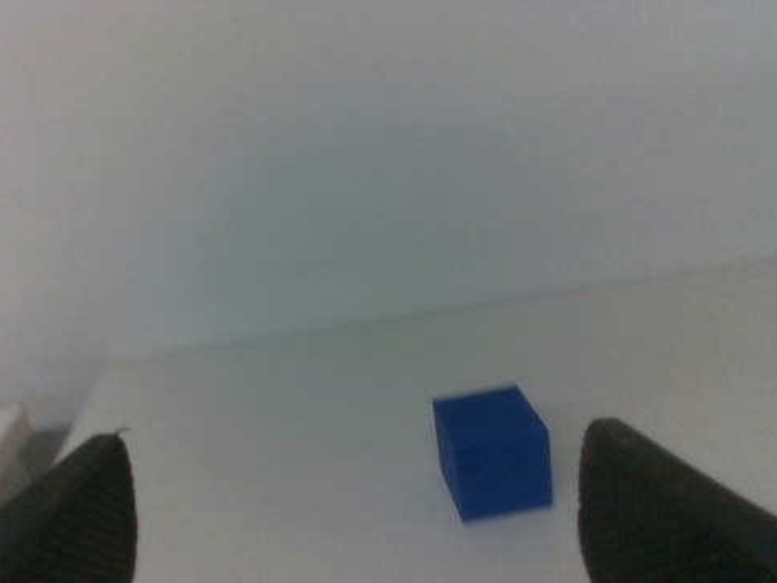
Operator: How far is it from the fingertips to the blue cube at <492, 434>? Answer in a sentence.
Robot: The blue cube at <492, 434> sits 27.5 cm from the gripper's fingertips.
